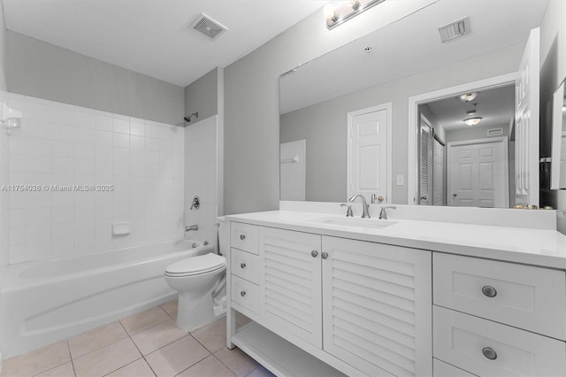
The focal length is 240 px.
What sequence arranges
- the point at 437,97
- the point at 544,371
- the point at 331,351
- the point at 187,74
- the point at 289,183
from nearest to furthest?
1. the point at 544,371
2. the point at 331,351
3. the point at 437,97
4. the point at 289,183
5. the point at 187,74

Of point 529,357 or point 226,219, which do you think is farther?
point 226,219

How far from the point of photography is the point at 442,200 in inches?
48.7

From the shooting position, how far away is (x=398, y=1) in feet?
4.53

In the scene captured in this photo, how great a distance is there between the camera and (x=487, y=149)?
3.66 ft

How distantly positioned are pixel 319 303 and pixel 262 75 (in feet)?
6.21

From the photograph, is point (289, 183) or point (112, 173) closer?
point (289, 183)

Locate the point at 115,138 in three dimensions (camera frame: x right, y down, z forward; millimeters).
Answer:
(-1777, -530, 2545)

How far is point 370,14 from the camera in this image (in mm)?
1483

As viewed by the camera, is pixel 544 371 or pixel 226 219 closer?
pixel 544 371

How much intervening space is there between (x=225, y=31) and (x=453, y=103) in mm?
1763

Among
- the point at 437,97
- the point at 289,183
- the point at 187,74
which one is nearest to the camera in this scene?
the point at 437,97

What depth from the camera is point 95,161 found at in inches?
94.9

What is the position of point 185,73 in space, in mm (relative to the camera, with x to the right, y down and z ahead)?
(-1101, -1290, 2703)

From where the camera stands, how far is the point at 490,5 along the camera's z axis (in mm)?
1099

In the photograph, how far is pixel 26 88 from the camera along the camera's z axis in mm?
2047

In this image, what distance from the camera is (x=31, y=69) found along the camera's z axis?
2066mm

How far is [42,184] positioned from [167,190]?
1.08m

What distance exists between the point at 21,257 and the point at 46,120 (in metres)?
1.19

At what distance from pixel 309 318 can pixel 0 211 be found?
2081 millimetres

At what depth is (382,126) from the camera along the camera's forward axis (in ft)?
4.64

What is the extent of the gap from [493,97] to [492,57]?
179 mm

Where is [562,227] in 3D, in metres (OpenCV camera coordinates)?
(1.05, 0.15, 0.90)
